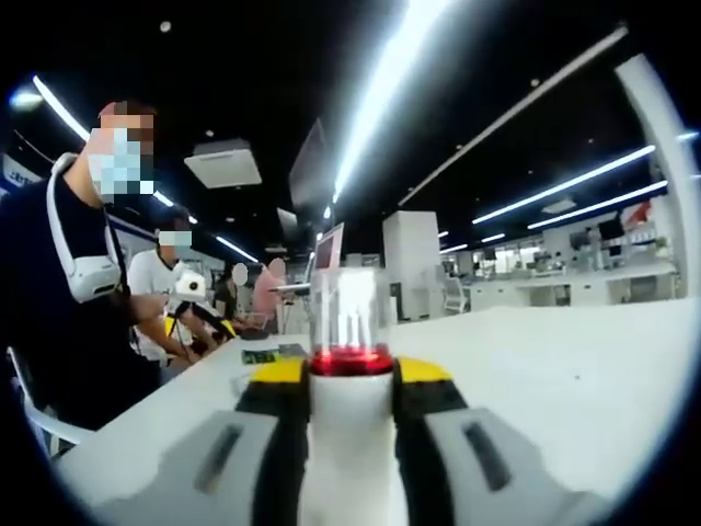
How far away does the surface at <200, 163> sit from the point where this was shot (feet)? Spell it out. eight feet
Camera-to-surface at <286, 351> range (feet)? Spell it out. two feet
For the log: distance between the surface at <202, 147> and the surface at <324, 342> (feet)? Spell it out. eleven feet
Estimate the camera's range to the surface at <283, 246>. (Unit: feet) Spell it out. nineteen feet
Can you tell how far the surface at <202, 147> is from the camera (feet)? Spell it out. eight feet
Would you say the surface at <410, 208> is behind the surface at <324, 342>, depth-wise, from the camera's view? Reply YES or NO. YES
Report the point-to-point distance between the surface at <410, 208> and the surface at <374, 409>. (Unit: feet) Spell it out. eighteen feet
